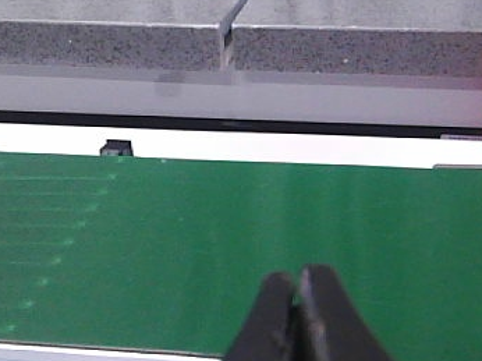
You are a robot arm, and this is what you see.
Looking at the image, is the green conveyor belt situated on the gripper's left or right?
Should be right.

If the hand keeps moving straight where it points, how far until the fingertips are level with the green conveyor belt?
Estimated 16.4cm.

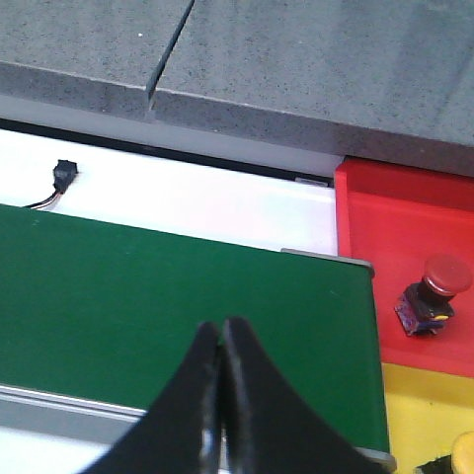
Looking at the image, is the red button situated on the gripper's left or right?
Should be right.

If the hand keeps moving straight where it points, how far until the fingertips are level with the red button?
Estimated 26.0cm.

